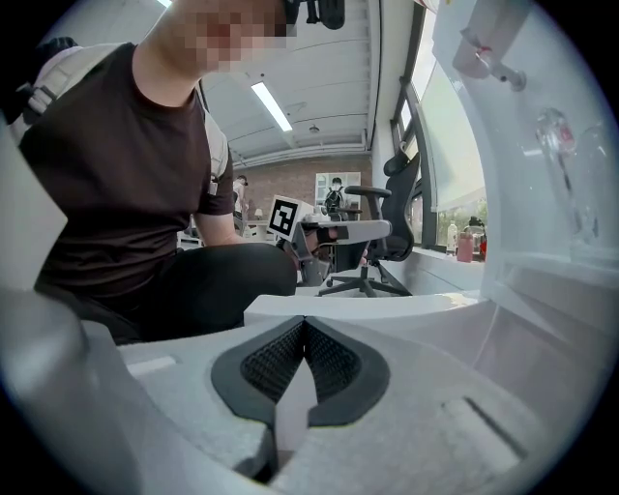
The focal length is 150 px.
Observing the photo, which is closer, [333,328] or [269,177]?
[333,328]

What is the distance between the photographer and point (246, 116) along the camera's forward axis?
2.478 meters

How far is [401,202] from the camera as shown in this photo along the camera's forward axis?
0.764 m

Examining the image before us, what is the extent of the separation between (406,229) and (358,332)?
2.717 feet

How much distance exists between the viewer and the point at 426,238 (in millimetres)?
1154

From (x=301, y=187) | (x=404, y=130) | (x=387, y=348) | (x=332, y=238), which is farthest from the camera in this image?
(x=301, y=187)

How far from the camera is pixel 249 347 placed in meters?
0.066

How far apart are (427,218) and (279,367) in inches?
62.58

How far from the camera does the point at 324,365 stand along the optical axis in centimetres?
8.0

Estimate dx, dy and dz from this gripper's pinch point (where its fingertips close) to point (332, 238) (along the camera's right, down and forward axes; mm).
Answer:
(46, -63, 130)

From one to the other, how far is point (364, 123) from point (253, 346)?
3.963 metres

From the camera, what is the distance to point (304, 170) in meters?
3.918

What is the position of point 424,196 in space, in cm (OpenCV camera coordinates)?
(112.3, -46.3, 116.6)

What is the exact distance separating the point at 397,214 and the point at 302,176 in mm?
3680

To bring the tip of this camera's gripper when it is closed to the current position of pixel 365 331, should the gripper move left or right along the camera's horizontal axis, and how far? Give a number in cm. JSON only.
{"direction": "right", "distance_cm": 4.4}

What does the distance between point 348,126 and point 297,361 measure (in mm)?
4013

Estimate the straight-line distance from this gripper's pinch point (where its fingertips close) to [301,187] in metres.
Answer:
4.211

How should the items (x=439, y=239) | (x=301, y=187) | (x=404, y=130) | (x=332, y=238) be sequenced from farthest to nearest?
(x=301, y=187) > (x=404, y=130) > (x=439, y=239) > (x=332, y=238)

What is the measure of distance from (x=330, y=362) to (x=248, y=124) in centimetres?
418.1

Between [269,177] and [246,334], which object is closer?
[246,334]

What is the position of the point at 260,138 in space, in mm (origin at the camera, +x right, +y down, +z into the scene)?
(-1260, -2817, 3308)

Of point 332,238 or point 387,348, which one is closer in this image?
point 387,348

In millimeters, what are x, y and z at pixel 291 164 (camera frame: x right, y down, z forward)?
(-485, -2355, 4006)

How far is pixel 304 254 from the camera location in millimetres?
241

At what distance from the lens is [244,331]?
82mm

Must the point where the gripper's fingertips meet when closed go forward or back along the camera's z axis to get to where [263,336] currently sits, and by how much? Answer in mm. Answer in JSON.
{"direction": "back", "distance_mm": 29}

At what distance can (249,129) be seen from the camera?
9.522 ft
